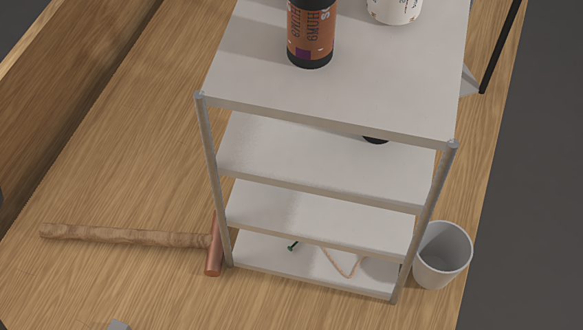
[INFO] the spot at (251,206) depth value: 902 mm.
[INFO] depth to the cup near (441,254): 1015 mm.
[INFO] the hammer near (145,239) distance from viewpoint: 1019 mm.
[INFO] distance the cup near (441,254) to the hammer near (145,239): 477 mm.
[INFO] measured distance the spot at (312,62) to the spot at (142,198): 527 mm.
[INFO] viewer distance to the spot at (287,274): 997 mm.
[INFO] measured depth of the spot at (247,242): 1024 mm.
